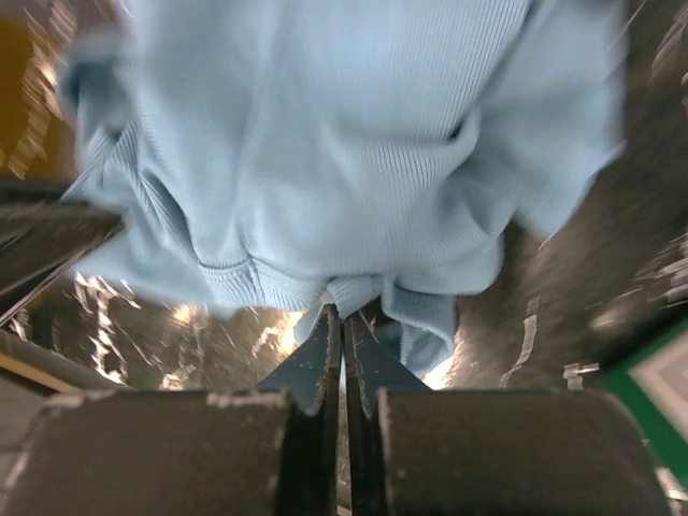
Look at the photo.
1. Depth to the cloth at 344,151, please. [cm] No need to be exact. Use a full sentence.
The distance from the camera to the cloth at 344,151 is 16 cm.
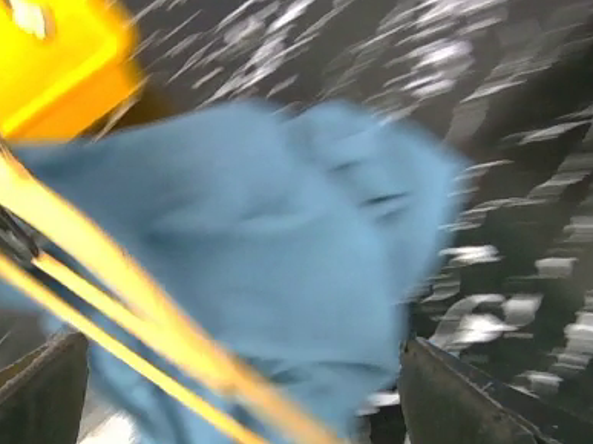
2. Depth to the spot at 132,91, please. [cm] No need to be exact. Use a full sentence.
The distance from the camera to the spot at 132,91 is 47 cm.
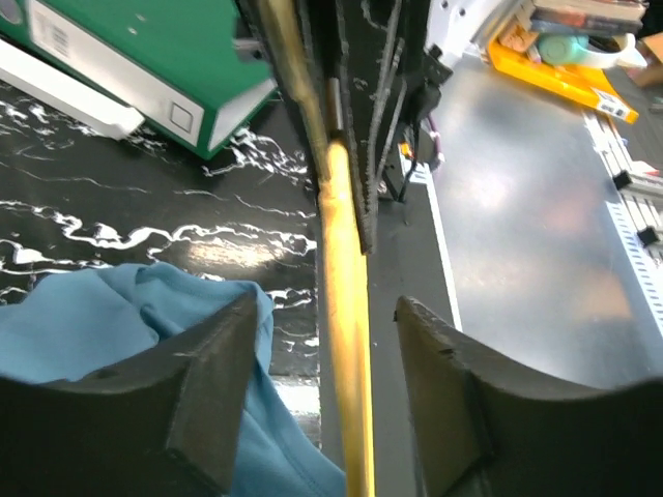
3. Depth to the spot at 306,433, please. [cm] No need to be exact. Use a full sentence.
The distance from the camera to the spot at 306,433 is 34 cm.
